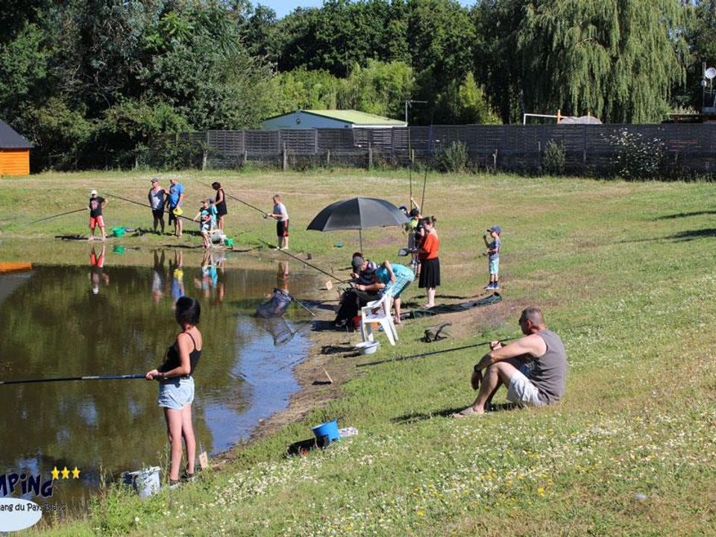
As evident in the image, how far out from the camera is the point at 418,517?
7.55m

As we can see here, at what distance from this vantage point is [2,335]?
18.3 metres

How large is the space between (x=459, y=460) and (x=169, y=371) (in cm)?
304

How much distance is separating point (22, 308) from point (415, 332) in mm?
9147

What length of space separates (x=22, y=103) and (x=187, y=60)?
10.5m

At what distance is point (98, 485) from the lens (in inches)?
419

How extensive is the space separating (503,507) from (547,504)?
0.33m

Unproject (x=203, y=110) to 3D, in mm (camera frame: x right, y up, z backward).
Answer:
(-8274, 8434, -52562)

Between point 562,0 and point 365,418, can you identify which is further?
point 562,0

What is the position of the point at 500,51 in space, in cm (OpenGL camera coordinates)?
(780, 1187, -5369)

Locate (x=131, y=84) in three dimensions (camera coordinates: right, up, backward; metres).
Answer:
(-12.14, 9.86, -52.72)

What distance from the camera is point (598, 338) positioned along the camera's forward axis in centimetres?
1358

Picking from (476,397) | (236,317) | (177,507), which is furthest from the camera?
(236,317)

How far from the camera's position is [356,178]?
4406 cm

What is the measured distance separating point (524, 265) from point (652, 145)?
17719 mm

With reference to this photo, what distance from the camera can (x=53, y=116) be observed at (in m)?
54.0

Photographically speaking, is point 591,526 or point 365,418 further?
point 365,418

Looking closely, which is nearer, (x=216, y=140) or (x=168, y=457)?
(x=168, y=457)

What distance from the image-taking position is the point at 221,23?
55.1 metres

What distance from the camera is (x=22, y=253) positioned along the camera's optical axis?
30016 mm

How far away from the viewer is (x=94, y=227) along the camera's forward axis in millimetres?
31891

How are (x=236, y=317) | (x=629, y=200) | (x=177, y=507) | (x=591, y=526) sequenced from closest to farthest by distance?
(x=591, y=526), (x=177, y=507), (x=236, y=317), (x=629, y=200)

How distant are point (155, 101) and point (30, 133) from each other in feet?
29.5
